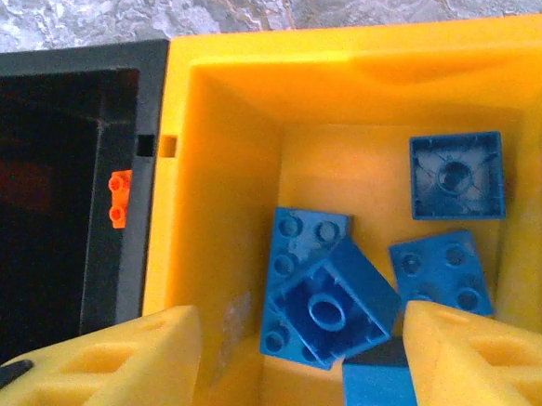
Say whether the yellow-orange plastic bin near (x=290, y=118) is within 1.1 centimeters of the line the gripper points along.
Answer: no
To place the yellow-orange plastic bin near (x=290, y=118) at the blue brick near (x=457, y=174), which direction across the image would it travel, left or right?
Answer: right
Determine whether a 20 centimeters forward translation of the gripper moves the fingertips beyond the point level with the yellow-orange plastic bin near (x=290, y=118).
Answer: yes
